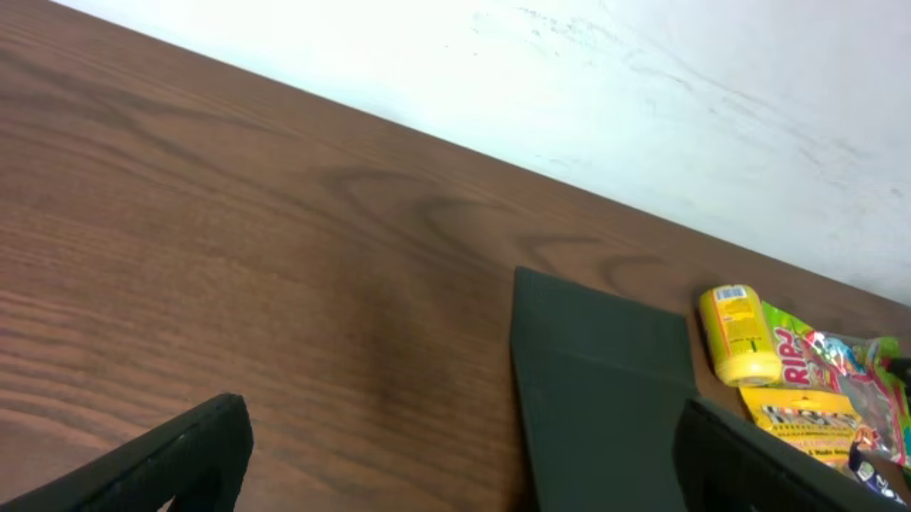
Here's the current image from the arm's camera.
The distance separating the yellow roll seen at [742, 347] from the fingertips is forty-five centimetres.
